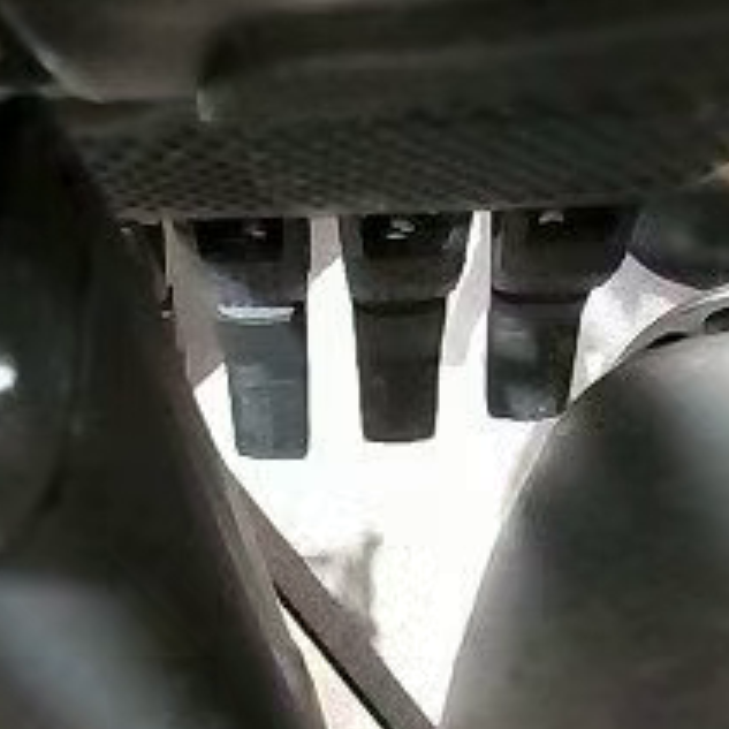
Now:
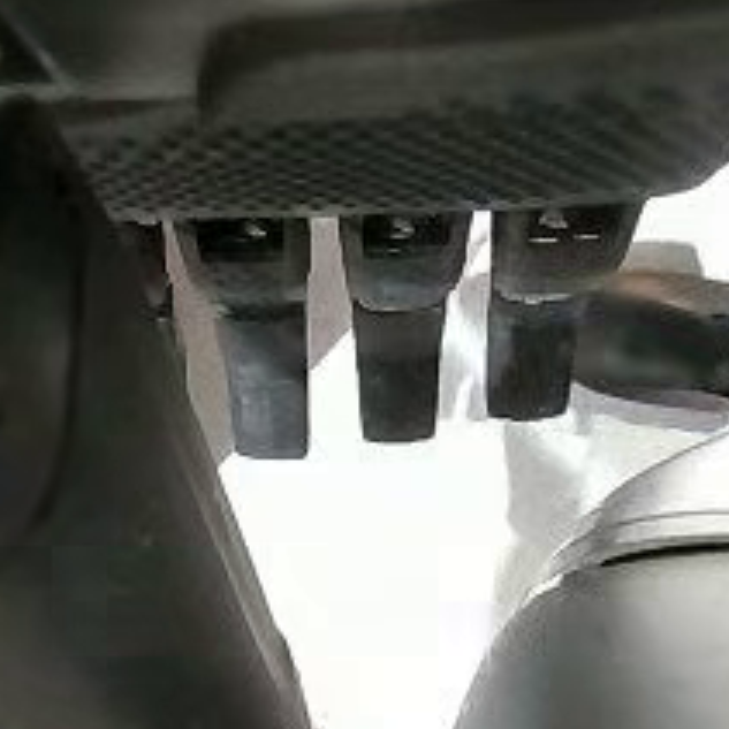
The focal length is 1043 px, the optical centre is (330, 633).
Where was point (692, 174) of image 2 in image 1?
on the gripper
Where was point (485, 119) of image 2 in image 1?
on the gripper
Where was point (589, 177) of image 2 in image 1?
on the gripper
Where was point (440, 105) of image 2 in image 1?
on the gripper
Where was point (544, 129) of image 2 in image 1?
on the gripper
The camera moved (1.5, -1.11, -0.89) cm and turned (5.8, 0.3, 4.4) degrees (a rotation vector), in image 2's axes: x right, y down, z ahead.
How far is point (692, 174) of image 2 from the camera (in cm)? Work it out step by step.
In image 1: it moves with the camera, so can't triangulate
Estimated depth ≈ 7.8 cm
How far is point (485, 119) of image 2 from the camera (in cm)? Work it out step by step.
In image 1: it moves with the camera, so can't triangulate
Estimated depth ≈ 6.7 cm
